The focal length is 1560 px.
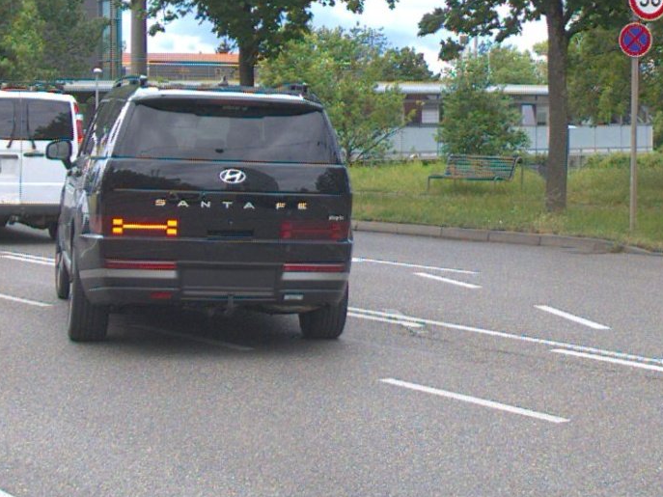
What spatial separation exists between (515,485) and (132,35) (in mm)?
26923

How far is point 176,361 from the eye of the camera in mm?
9935

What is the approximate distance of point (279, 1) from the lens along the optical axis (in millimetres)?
27639

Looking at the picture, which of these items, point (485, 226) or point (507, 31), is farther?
point (507, 31)

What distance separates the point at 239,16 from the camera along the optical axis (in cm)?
2741

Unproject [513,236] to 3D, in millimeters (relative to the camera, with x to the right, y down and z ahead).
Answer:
(2467, -145, 21050)

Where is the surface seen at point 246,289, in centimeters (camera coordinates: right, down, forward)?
(-52, 24, 954)

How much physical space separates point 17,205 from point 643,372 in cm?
1119

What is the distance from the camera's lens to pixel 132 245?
31.2 ft

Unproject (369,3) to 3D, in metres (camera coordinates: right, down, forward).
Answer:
(0.77, -4.77, 31.58)

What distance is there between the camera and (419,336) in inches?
450

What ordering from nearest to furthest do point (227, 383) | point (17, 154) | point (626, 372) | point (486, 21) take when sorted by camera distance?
point (227, 383) → point (626, 372) → point (17, 154) → point (486, 21)

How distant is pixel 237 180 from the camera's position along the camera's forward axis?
370 inches

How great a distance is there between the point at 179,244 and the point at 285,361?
111 cm

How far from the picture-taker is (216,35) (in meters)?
28.2

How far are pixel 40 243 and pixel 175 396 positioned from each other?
1256 centimetres

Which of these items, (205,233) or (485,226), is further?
(485,226)

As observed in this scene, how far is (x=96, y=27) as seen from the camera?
6792 centimetres

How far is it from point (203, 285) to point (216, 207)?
1.80 feet

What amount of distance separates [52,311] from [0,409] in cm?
468

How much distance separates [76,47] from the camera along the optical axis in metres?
67.5

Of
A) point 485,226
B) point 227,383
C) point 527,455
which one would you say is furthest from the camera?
point 485,226
